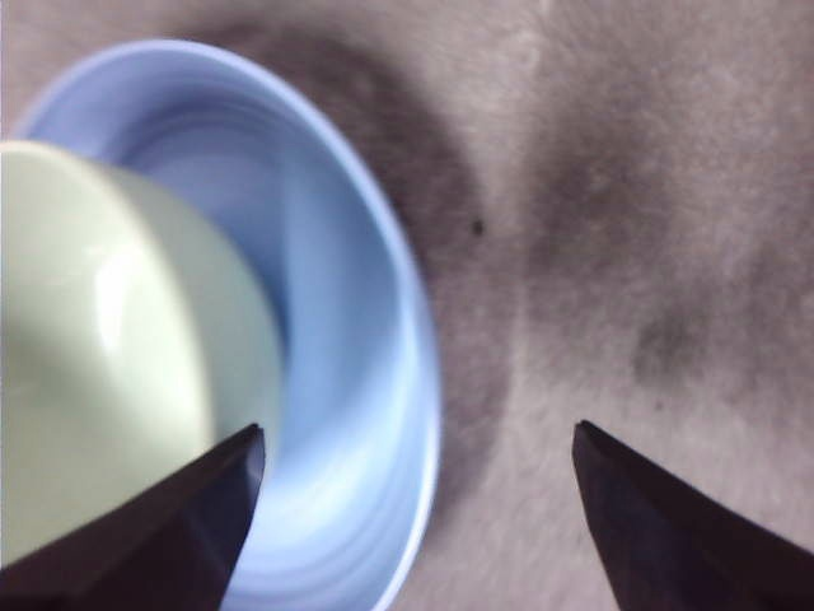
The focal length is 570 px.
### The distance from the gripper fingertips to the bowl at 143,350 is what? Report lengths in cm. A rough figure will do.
12 centimeters.

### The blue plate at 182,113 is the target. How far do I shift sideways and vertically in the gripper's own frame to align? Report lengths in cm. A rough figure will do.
Left: 8 centimeters / up: 6 centimeters.

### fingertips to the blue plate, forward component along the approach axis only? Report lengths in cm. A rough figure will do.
9 centimeters.

